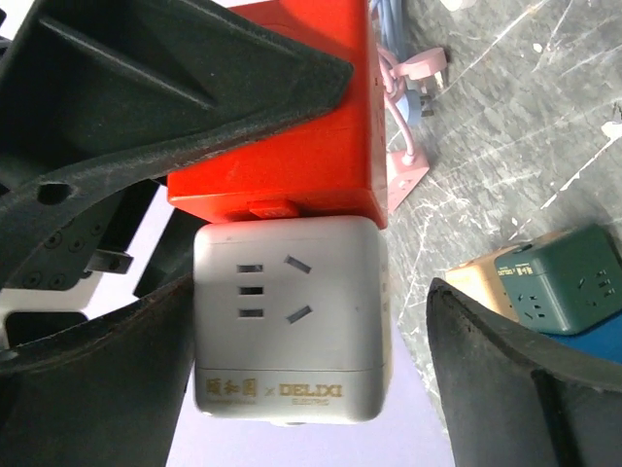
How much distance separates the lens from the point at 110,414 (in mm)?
90

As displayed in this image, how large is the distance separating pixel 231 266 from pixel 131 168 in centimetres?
3.7

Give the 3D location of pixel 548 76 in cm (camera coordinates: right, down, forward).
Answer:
(16.4, -10.8, 27.9)

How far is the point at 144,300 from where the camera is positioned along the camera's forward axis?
0.382 ft

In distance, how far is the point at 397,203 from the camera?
580 mm

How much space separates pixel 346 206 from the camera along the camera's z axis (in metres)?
0.121

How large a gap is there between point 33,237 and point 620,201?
11.92 inches

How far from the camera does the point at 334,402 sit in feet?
0.369

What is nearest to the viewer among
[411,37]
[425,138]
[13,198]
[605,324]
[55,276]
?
[13,198]

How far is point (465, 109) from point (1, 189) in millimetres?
363

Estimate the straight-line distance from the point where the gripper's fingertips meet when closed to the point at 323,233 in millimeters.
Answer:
37

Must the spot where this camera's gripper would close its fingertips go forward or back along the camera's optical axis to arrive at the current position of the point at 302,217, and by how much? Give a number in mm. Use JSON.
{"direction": "back", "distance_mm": 21}

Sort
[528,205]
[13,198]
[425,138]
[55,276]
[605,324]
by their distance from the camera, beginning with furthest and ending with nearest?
[425,138], [528,205], [605,324], [55,276], [13,198]

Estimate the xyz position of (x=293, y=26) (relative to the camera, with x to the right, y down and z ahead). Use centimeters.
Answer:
(-0.5, -5.8, 11.9)

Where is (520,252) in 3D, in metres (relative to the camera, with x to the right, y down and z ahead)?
(0.142, 0.013, 0.277)

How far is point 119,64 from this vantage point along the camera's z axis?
115 mm

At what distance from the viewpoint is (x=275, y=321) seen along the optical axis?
0.389ft

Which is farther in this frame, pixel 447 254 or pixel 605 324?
pixel 447 254

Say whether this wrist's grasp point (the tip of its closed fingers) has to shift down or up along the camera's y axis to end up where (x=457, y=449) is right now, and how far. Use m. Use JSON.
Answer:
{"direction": "down", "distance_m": 0.041}

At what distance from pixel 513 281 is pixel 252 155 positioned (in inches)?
9.28

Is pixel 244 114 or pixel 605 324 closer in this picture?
pixel 244 114

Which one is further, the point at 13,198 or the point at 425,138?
the point at 425,138

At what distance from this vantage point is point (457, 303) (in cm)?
11.6

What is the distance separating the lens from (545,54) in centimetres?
27.6

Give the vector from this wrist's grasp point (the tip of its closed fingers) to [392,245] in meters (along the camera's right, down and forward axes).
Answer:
(0.130, 0.001, 0.524)

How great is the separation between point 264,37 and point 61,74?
59mm

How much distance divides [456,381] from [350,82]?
0.284 ft
